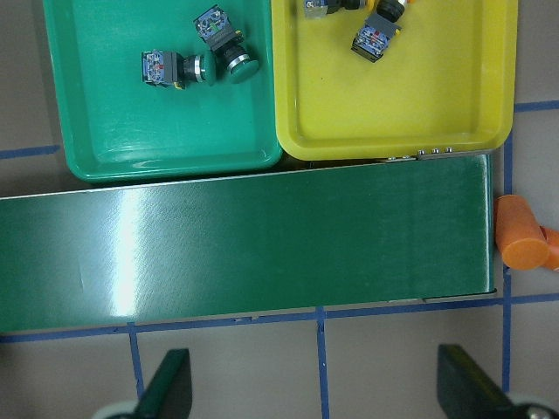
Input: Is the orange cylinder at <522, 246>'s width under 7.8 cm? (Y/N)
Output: Y
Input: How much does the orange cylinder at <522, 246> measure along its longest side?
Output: 9.3 cm
